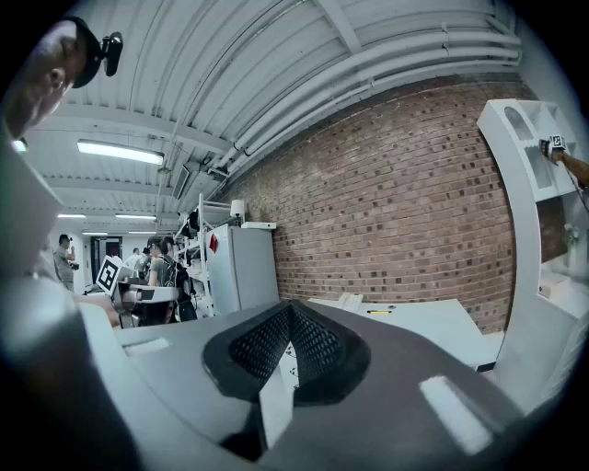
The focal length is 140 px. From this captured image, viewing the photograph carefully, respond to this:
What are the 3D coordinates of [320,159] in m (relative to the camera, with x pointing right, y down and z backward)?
(0.247, -0.717, -1.239)

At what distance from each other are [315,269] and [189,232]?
1865mm

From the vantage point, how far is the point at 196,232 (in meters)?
1.78

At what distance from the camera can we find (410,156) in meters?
0.78

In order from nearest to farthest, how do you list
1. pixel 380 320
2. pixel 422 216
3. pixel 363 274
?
pixel 380 320 → pixel 422 216 → pixel 363 274

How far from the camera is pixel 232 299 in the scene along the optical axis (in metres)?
1.08

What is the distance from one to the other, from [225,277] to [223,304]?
1.075 ft

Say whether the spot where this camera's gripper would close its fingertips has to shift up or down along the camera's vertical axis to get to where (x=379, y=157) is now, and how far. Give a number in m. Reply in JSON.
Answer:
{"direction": "up", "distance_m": 0.655}

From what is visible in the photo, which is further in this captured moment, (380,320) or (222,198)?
(222,198)

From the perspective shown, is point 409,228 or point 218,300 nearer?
point 409,228

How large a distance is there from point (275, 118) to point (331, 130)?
0.76 metres

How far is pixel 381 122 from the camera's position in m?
0.88

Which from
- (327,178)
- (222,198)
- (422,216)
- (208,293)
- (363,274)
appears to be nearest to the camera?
(422,216)

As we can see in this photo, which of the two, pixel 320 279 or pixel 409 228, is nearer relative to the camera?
pixel 409 228

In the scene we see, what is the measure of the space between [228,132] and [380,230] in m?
2.15

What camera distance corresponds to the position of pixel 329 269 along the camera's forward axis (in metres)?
1.19

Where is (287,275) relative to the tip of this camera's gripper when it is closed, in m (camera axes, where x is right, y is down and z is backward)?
(-0.075, 0.401, -1.369)

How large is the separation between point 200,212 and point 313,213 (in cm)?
124.8

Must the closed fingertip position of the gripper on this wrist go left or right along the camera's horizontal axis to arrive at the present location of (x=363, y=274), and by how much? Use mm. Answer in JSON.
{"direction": "right", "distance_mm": 546}

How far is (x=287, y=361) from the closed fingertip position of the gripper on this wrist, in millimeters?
726

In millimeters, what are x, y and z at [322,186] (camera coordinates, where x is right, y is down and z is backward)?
(253, -439, -1232)

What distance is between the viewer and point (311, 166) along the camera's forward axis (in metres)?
1.30

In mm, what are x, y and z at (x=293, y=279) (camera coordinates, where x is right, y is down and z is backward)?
(-21, 482, -1433)

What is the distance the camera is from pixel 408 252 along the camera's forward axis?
824 millimetres

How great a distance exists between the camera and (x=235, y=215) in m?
1.50

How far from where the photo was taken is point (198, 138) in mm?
1359

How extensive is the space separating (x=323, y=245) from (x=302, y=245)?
228mm
